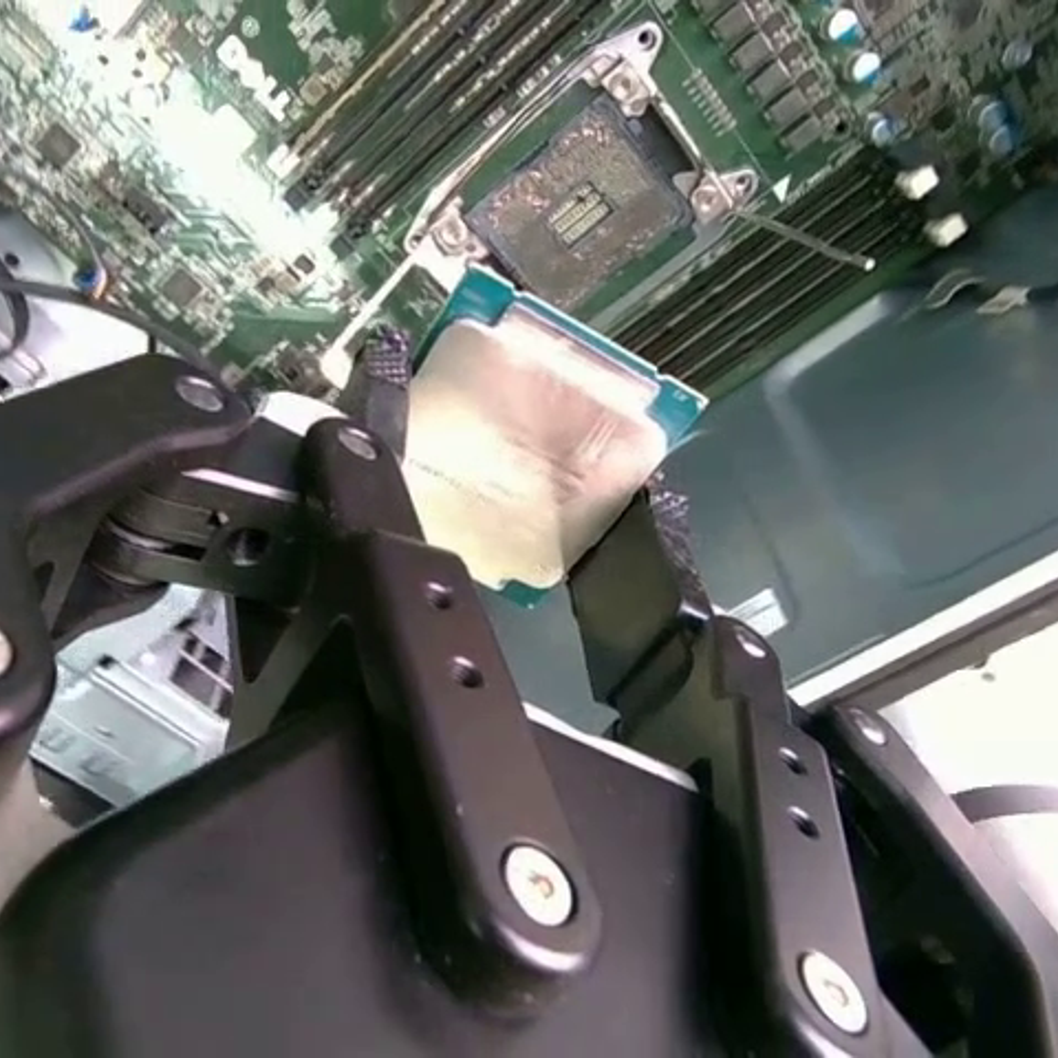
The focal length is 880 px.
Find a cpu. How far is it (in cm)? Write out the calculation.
Location: (545, 450)
Edges: (410, 382), (622, 505)
Apparent size = sqrt((622 - 410)^2 + (505 - 382)^2) = 245 px
Real size: about 4.2 cm
Depth = focal length * real size / apparent size = 880 * 4.2 / 245 = 15.1 cm
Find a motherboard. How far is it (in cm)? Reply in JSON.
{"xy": [159, 175], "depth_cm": 29.0}
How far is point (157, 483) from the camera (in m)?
0.10
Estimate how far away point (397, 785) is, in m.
0.07
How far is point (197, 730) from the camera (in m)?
0.33
